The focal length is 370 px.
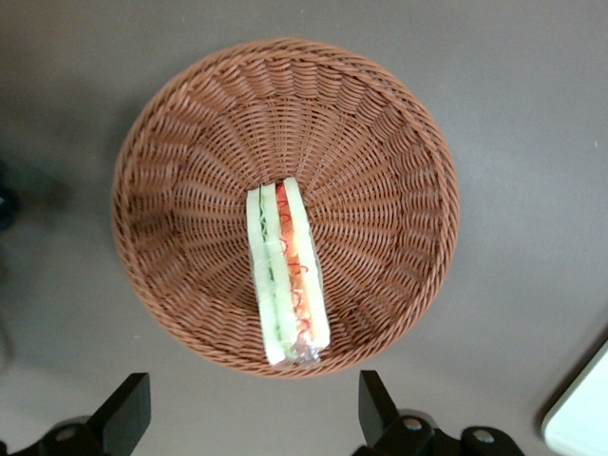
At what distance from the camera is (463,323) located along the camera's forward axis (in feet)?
1.317

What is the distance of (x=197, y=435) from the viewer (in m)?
0.435

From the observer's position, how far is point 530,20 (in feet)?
1.062

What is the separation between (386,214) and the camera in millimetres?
350

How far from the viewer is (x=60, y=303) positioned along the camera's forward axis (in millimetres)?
388

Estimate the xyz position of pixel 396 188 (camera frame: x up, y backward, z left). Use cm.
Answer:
(4.2, -35.0, -8.5)

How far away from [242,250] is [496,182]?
0.846ft

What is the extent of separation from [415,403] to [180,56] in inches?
17.37

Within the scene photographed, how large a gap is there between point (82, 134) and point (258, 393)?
327 mm

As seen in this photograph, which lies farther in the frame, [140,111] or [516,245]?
[516,245]

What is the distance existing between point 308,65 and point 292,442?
412mm

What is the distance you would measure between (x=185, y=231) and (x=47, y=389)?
0.258 m

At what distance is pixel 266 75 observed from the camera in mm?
298

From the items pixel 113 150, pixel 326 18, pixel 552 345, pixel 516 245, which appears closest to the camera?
pixel 326 18

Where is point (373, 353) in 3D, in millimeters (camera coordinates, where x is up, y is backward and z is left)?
(-113, -343, -63)

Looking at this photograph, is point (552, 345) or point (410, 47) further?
point (552, 345)

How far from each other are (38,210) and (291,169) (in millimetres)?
254

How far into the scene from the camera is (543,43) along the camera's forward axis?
0.329 meters

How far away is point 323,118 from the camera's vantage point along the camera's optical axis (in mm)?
328

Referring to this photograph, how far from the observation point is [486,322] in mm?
402

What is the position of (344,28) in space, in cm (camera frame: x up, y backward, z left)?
(18.0, -32.3, -3.3)

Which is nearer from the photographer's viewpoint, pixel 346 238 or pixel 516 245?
pixel 346 238

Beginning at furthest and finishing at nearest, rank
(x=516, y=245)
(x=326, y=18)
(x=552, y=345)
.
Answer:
(x=552, y=345) > (x=516, y=245) > (x=326, y=18)
